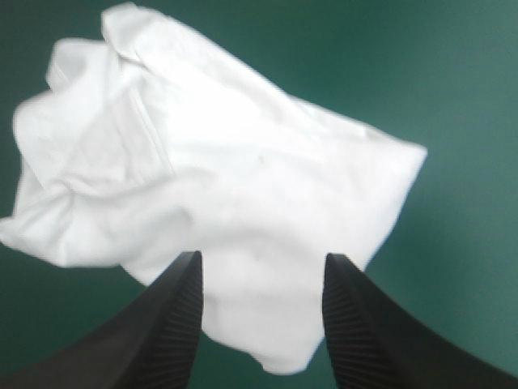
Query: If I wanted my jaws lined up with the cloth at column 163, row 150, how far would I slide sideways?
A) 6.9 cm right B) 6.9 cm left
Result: B
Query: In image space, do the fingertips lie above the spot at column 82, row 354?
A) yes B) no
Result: A
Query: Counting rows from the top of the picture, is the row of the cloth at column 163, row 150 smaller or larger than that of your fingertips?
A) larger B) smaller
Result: B
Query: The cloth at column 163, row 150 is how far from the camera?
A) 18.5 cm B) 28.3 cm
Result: B
